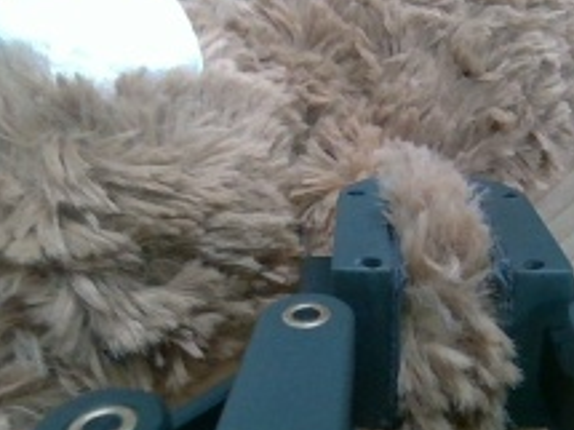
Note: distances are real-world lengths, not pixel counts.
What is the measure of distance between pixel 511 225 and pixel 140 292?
0.062 metres

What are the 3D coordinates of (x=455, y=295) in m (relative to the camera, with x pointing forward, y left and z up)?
(0.083, -0.025, -0.012)

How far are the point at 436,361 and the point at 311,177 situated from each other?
5.4 centimetres

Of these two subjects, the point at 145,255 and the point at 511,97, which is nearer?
the point at 145,255

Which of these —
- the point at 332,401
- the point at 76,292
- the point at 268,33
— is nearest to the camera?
the point at 332,401

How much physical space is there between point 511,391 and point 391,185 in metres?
0.039

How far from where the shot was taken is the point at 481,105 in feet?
0.493

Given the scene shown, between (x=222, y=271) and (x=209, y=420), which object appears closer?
(x=209, y=420)

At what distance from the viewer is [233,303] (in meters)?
0.105

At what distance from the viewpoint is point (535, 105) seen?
0.151 m

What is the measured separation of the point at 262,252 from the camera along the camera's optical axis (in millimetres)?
109

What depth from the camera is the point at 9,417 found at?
0.314ft

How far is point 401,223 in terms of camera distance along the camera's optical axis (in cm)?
9.2

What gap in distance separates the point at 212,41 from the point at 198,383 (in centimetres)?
7.9

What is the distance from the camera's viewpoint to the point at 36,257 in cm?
9.7

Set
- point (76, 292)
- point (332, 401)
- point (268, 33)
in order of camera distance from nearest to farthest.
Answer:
point (332, 401), point (76, 292), point (268, 33)

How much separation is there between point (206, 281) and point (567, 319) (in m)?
0.060

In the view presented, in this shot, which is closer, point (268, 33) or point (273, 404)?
point (273, 404)

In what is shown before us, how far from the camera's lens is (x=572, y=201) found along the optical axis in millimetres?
264

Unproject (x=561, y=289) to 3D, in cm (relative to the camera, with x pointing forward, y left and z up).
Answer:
(7.6, -3.8, -1.0)

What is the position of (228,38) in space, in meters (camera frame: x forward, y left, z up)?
(0.142, 0.013, 0.041)

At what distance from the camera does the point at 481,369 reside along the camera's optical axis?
79 mm

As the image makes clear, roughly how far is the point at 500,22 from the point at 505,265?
0.099m
